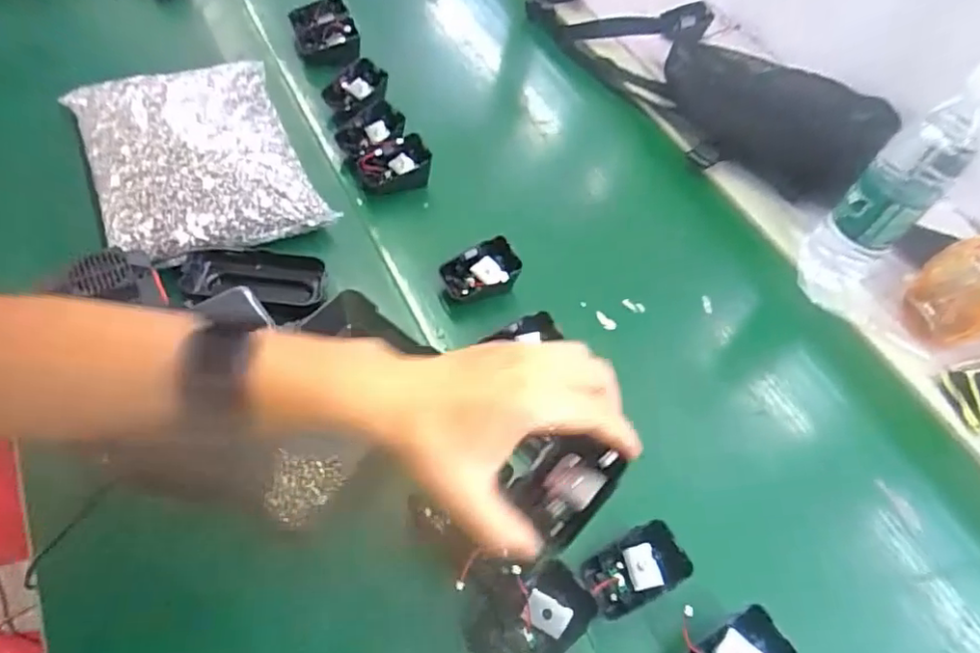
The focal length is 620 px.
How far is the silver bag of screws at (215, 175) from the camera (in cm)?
55.6
